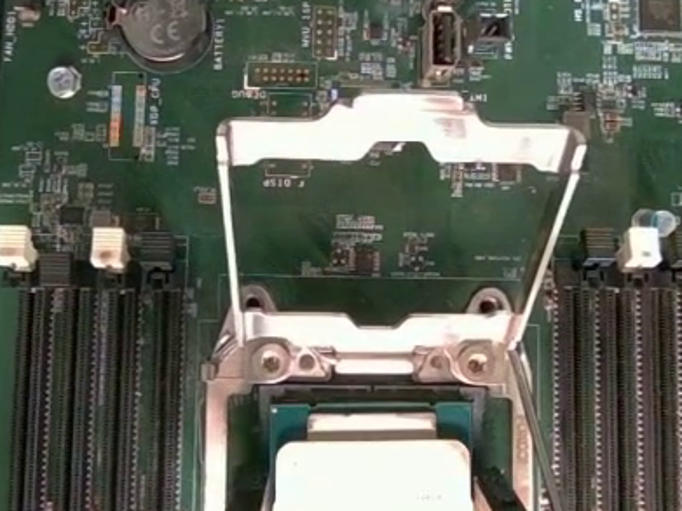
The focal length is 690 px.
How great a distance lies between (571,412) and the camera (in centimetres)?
16.3

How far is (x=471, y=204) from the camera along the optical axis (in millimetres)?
166

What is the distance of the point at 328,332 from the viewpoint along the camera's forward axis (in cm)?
15.4

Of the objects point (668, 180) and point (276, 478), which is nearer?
point (276, 478)

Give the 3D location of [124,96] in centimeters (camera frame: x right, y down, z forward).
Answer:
(-5.2, -3.8, 16.3)

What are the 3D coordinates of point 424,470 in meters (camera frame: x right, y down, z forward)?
(0.017, 0.045, 0.147)

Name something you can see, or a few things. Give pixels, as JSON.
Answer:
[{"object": "cpu cover", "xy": [395, 128]}]

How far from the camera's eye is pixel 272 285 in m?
0.163

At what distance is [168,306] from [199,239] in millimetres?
17

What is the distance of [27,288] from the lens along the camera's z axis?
15.2 centimetres

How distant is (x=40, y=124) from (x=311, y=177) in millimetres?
66

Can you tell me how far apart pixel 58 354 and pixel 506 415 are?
0.104 meters

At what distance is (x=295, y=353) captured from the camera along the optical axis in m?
0.157

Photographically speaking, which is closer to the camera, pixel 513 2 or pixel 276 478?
pixel 276 478

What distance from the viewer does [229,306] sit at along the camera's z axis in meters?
0.162

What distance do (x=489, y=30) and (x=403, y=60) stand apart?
0.021m

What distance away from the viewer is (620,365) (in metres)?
0.163
